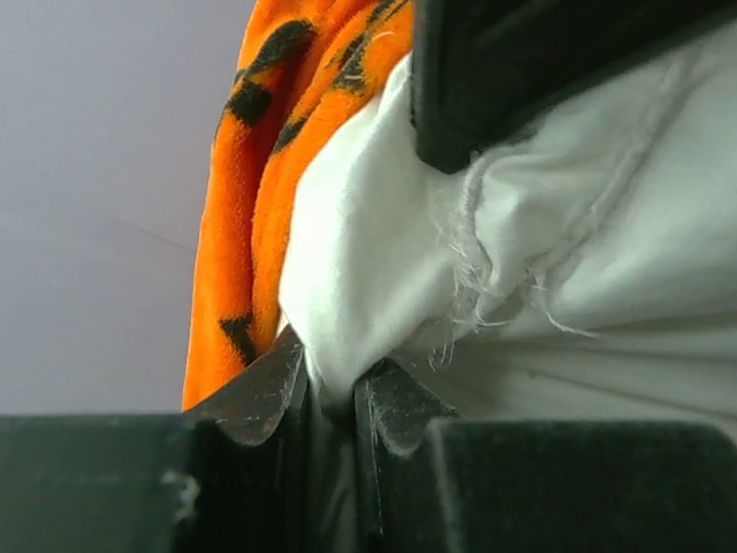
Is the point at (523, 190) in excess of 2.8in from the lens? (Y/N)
Y
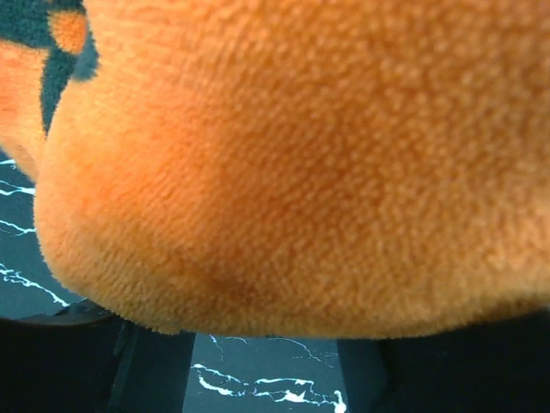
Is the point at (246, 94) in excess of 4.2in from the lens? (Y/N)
N
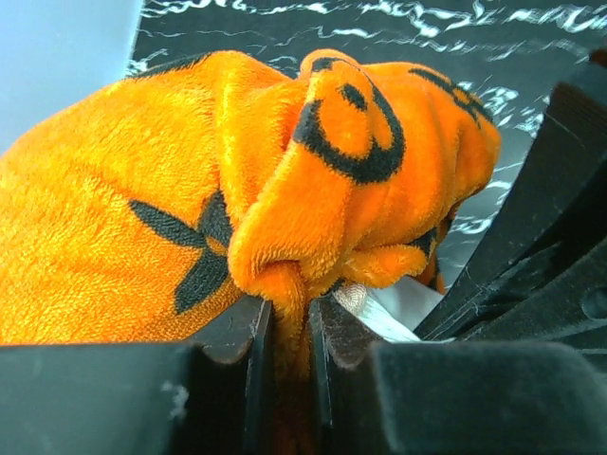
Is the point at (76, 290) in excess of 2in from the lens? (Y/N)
Y
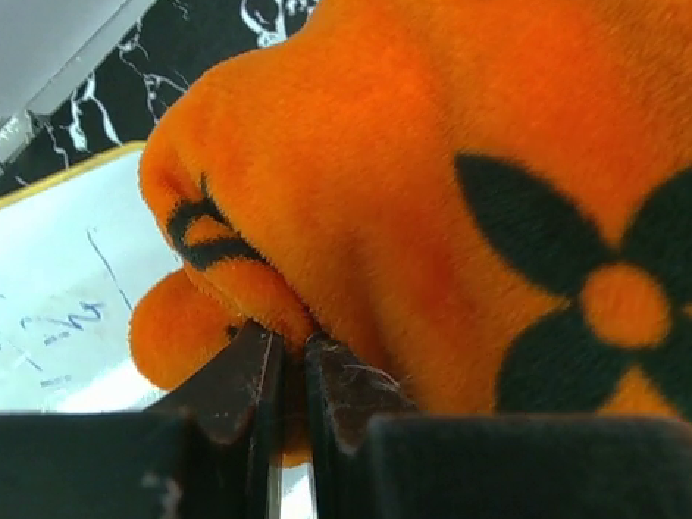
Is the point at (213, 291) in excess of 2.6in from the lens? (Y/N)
Y
